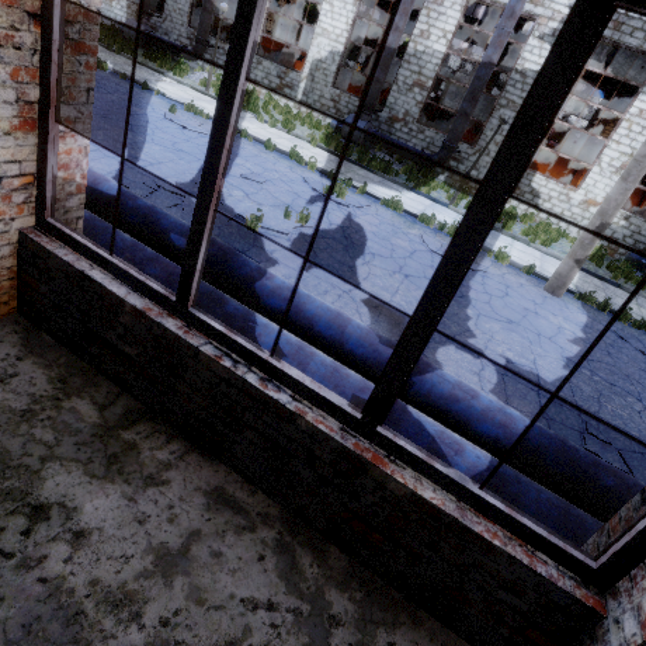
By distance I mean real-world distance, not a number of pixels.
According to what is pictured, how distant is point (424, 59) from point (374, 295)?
15.2 m

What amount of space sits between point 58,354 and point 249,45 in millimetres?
2420

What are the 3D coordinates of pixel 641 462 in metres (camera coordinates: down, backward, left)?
(1.98, -6.67, -4.58)

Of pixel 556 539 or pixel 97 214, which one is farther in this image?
pixel 97 214

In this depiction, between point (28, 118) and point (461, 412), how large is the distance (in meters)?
4.02

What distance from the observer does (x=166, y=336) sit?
8.82 ft

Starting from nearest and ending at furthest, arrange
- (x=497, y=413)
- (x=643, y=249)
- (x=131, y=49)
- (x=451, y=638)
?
(x=451, y=638) → (x=497, y=413) → (x=643, y=249) → (x=131, y=49)

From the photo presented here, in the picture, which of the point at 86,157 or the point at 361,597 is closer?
the point at 361,597

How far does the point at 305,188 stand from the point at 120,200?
756cm

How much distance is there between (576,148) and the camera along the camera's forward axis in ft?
106

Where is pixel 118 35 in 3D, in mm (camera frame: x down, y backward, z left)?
(-15257, -22635, 10826)

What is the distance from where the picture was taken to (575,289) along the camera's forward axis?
12.3 meters

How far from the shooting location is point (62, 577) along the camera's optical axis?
213 centimetres

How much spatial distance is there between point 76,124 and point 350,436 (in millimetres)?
2665

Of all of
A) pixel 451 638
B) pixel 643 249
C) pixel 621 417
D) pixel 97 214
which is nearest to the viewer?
pixel 451 638

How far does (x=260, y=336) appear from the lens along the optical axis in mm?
3984

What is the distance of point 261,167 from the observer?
12453 mm

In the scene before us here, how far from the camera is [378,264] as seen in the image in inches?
374

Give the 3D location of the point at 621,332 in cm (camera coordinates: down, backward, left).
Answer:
(17, -1094, -720)

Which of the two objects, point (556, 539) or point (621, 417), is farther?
point (621, 417)

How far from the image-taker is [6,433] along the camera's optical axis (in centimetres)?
257

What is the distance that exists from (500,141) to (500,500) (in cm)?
1947

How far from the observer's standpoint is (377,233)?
11.1 m
